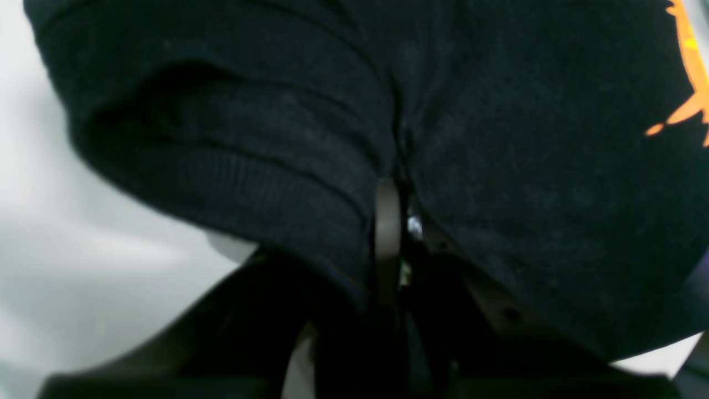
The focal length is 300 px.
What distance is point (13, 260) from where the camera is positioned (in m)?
0.102

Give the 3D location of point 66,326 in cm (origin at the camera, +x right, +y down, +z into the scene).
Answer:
(-10.9, 4.6, 10.9)

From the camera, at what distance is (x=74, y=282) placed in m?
0.108

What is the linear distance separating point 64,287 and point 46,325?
16mm

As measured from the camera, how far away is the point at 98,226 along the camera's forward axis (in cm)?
10.8

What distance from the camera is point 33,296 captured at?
0.105m

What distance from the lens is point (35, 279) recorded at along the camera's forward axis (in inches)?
4.11

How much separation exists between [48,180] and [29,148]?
13mm

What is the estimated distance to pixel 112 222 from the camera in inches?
4.27

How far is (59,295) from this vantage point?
0.107m

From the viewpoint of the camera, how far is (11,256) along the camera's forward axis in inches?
4.01

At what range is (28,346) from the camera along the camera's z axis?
0.106 meters

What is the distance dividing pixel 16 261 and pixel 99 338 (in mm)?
39

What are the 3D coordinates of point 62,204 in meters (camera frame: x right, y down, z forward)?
(-0.105, 0.001, 0.104)

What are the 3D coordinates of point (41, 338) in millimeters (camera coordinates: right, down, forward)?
(-117, 50, 107)
